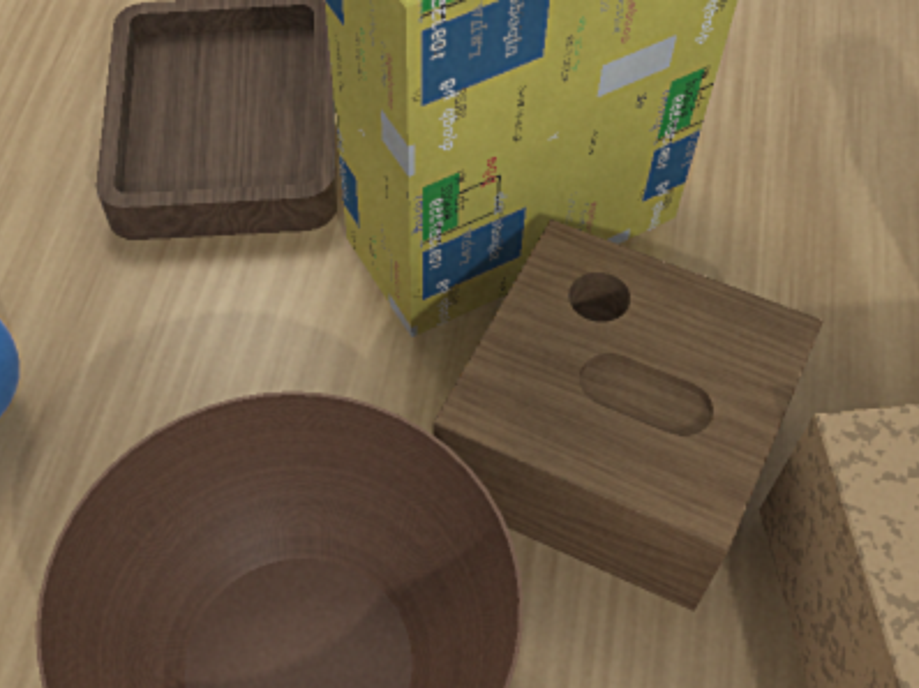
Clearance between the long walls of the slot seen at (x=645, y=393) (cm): 2.1
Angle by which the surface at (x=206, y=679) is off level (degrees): 0
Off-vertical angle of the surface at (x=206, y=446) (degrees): 16
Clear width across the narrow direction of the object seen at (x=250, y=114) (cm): 8.1
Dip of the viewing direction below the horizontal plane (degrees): 56
